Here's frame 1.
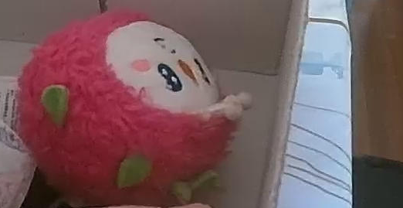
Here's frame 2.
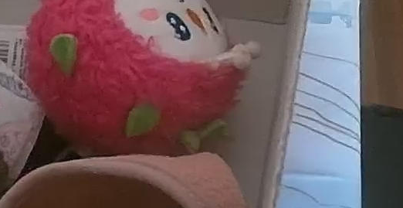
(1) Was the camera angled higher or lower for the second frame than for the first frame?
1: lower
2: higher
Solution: 1: lower
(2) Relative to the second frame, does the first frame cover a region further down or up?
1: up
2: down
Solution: 1: up
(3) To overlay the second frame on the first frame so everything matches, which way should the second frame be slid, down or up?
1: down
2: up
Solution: 1: down
